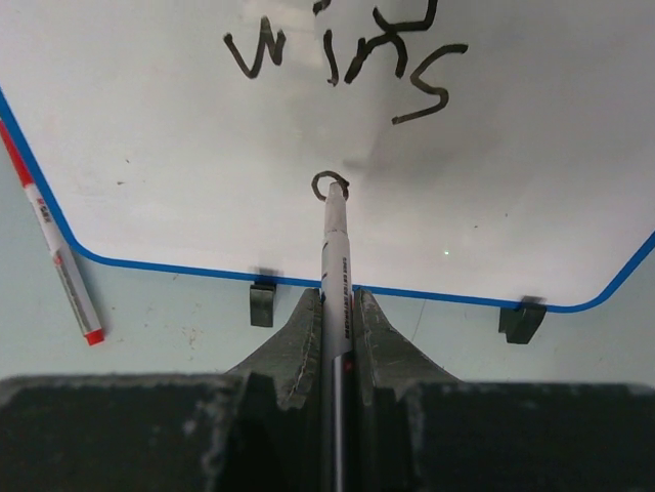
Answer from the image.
Input: 8.3 centimetres — is the surface at (315,163) closer than that to the camera? (yes/no)
Output: no
Input: Report the point-to-point distance between the surface at (48,43) and the surface at (135,71). Reply in plain English.
Output: Close to 3.1 centimetres.
Input: Check whether the distance from the camera to the surface at (135,71) is below 31 centimetres. (yes/no)
Output: yes
Input: Give the depth of the surface at (448,301) relative to the camera. Reply in plain English.
Output: It's 25.1 centimetres away.
